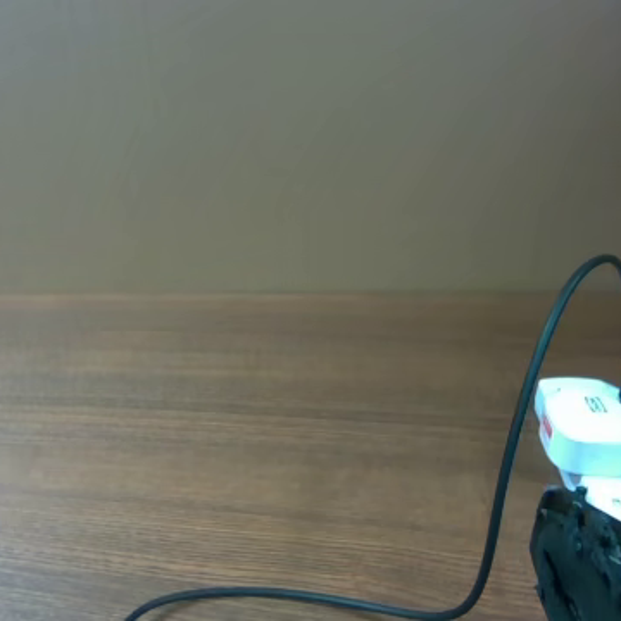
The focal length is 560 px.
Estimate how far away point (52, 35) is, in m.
0.56
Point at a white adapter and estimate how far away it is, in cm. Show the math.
Position in the image: (609, 439)
Endpoints: (610, 385), (610, 475)
Size in the image = 475 - 385 = 90 px
Physical size ≈ 5.2 cm
Distance from the camera = focal length * physical size / size in the image = 560 * 5.2 / 90 = 32.4 cm
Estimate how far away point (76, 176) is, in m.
0.62
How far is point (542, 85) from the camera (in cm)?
51.2
